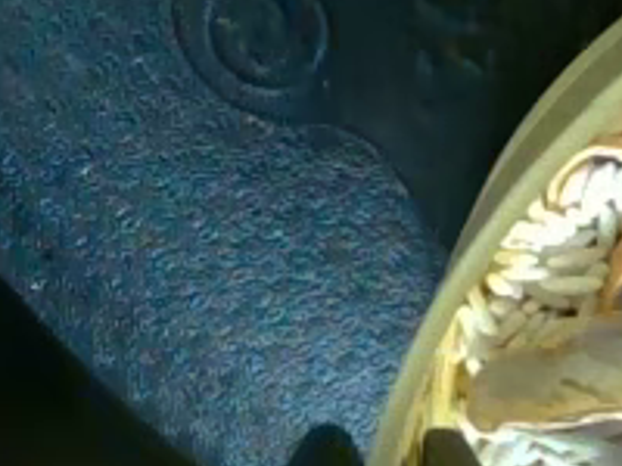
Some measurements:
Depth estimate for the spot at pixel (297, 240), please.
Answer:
4.9 in.
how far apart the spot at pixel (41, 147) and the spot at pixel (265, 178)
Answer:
1.0 in.
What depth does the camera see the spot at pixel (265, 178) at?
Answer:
4.8 in.
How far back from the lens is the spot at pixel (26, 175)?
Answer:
4.8 in.
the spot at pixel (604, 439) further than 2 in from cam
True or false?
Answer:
True.
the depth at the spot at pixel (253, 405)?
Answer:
5.3 in.
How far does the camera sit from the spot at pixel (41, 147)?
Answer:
4.8 in.
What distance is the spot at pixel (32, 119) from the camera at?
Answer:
4.7 in.
